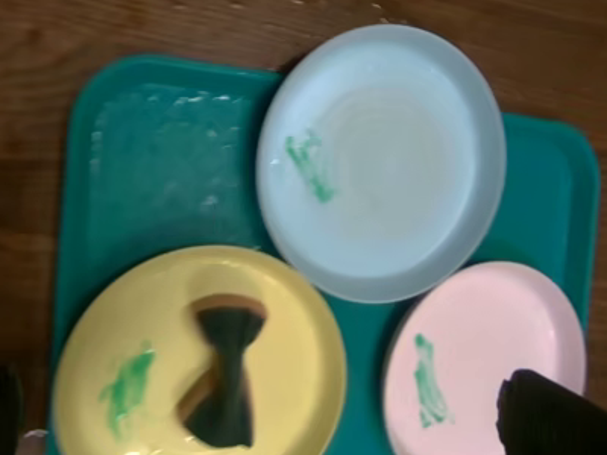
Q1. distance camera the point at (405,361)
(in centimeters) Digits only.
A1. 38.7

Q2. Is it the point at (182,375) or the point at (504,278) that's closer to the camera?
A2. point at (182,375)

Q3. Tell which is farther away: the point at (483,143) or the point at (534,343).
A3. point at (534,343)

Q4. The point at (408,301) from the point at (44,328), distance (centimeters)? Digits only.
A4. 25.9

